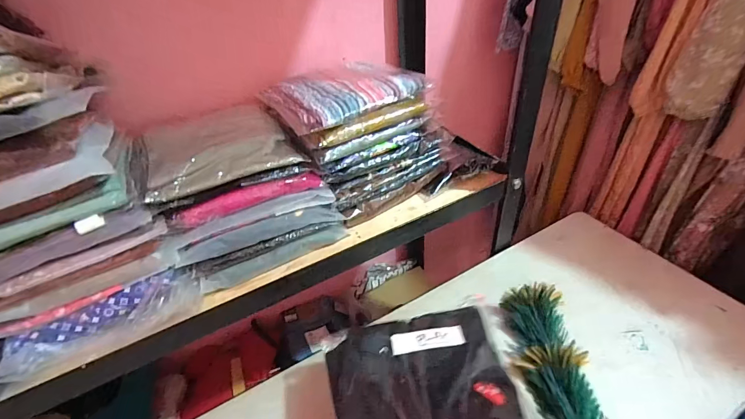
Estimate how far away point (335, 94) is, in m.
0.674
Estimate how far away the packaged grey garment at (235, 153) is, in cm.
64.1
